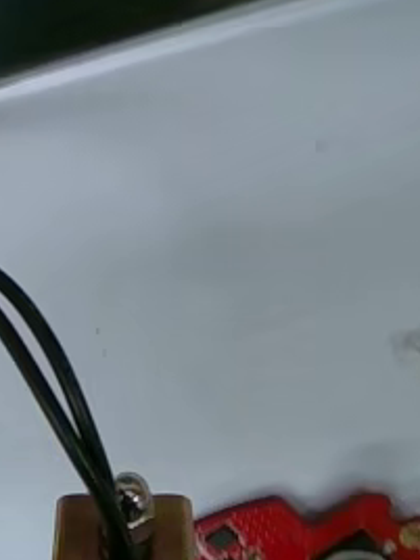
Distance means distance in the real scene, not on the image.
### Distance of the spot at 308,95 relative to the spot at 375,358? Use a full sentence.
Between the spot at 375,358 and the spot at 308,95, the distance is 5.5 centimeters.

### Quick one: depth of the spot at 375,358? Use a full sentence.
Relative to the camera, the spot at 375,358 sits at a depth of 15.8 centimeters.

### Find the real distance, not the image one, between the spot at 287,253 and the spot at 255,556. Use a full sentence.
The Euclidean distance from the spot at 287,253 to the spot at 255,556 measures 7.0 centimeters.

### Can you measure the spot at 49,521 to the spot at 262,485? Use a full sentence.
The estimated distance from the spot at 262,485 to the spot at 49,521 is 4.3 centimeters.

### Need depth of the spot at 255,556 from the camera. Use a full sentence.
In this image, the depth of the spot at 255,556 is roughly 17.6 centimeters.

